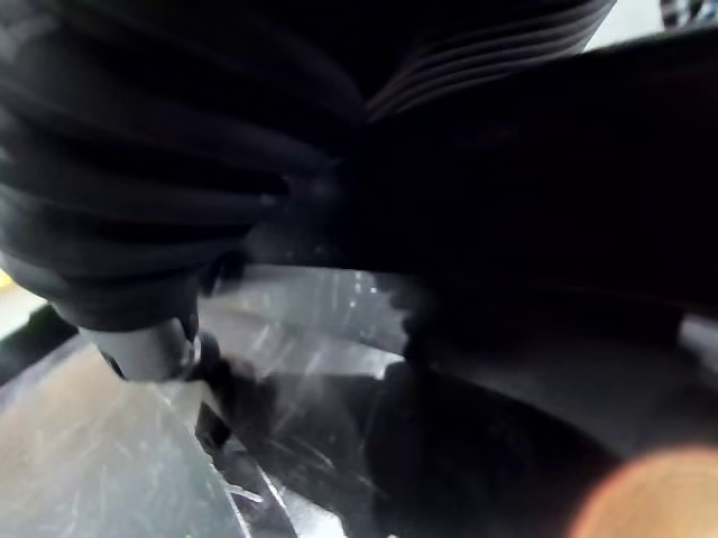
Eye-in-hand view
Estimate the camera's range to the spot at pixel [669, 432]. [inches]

5.2 inches

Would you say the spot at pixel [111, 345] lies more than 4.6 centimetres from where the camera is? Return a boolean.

true

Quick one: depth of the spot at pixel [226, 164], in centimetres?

6.1 centimetres

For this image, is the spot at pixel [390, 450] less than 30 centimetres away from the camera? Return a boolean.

true

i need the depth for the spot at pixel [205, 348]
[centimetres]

13.4 centimetres

